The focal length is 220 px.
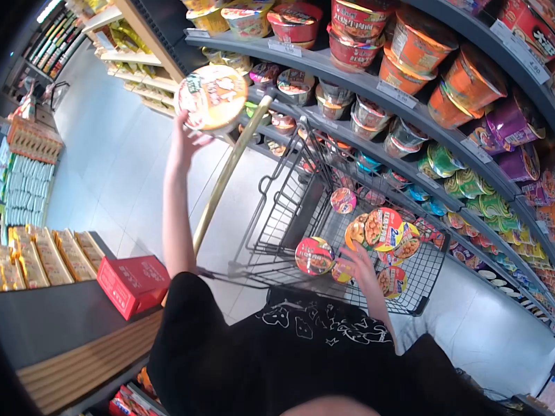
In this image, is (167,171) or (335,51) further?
(335,51)

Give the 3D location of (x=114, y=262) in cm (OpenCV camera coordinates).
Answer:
(-107.1, 33.9, 105.4)

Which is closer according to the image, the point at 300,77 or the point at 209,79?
the point at 209,79

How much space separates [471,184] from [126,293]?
1.64 meters

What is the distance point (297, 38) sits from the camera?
404mm

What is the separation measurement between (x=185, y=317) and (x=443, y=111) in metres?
0.69

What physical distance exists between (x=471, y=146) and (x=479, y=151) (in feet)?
0.08

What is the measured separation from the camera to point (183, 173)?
0.36m

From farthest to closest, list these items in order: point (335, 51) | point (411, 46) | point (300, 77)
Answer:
point (300, 77) → point (335, 51) → point (411, 46)

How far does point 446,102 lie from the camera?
307 millimetres

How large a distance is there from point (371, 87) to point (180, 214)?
0.51m

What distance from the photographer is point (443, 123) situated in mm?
365

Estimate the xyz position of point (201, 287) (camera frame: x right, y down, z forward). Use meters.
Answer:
(-0.140, 0.141, 0.353)

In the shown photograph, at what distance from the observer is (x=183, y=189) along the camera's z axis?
365 millimetres

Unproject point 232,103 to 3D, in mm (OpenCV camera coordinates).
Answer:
(-82, -182, 338)

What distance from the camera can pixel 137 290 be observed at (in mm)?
997

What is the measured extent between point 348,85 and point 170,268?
0.61m

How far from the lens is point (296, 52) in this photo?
440 mm

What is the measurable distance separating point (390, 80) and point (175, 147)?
46.1 cm

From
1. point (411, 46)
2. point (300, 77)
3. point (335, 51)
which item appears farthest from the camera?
point (300, 77)

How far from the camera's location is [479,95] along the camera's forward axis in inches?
8.75

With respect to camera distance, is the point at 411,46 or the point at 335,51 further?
the point at 335,51

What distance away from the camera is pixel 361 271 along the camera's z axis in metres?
0.46
